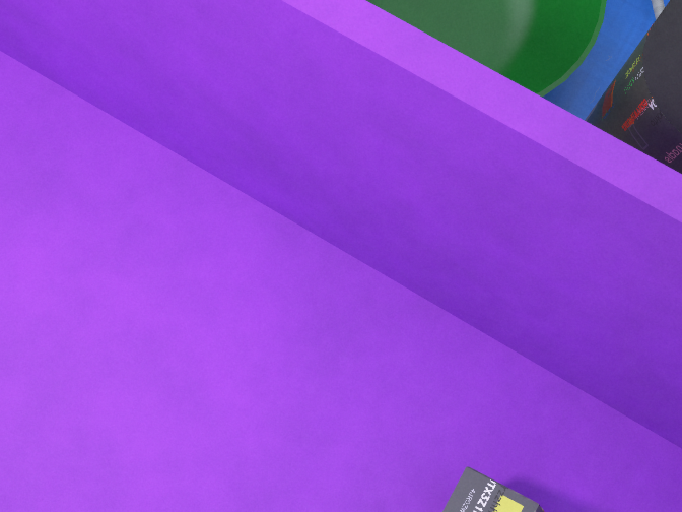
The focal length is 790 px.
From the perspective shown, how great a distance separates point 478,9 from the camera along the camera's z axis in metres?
0.491

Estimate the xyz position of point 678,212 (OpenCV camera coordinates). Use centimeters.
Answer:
(9.8, -1.3, 22.4)

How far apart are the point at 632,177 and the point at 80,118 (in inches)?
13.38

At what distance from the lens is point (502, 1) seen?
49.3 cm

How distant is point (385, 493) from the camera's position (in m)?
0.409

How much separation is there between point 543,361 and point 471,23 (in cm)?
21.4

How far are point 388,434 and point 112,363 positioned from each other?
152 mm

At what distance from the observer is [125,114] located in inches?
17.60

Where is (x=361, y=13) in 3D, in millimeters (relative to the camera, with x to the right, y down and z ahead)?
(6, -74, 240)

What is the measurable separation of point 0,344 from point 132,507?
112 mm

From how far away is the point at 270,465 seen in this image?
41.2 cm

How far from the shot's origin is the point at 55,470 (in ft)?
1.343

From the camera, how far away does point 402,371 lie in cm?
42.7

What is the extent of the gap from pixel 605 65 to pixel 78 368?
359 mm

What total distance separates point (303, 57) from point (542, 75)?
23.3cm

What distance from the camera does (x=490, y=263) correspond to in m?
0.336

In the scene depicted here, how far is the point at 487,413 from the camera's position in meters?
0.421

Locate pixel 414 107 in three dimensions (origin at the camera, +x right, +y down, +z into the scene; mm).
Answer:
(24, -48, 253)

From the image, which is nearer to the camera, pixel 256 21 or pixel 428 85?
pixel 428 85
